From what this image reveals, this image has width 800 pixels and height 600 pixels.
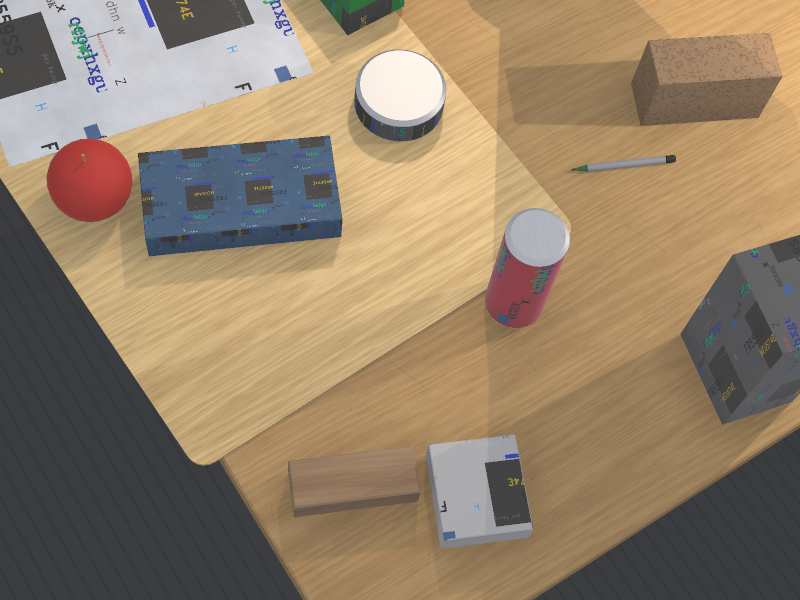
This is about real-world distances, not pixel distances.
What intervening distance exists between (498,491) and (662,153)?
1.269ft

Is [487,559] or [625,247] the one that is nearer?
[487,559]

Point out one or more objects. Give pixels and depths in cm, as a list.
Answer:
- pen (627, 163): 128.9 cm
- can (399, 95): 126.5 cm

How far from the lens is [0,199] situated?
2118 mm

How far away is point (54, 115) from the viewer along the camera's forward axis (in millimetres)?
1269

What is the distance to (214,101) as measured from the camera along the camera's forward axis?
1.29m

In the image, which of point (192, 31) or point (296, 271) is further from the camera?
point (192, 31)

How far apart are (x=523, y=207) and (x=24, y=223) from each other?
1088 mm

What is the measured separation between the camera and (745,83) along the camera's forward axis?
49.86 inches

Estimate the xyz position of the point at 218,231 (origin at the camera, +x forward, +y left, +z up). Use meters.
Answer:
(1.193, 0.158, 0.060)

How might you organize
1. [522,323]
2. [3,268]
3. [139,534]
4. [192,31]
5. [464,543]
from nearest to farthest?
[464,543]
[522,323]
[192,31]
[139,534]
[3,268]

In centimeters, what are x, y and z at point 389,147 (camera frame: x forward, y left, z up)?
(128.2, 1.0, 14.3)

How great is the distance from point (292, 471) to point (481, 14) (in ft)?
1.69

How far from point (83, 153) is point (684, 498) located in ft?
1.95

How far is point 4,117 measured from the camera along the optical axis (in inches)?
49.78

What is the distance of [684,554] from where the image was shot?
1963mm

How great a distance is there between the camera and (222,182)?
3.978ft

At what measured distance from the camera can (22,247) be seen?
82.17 inches
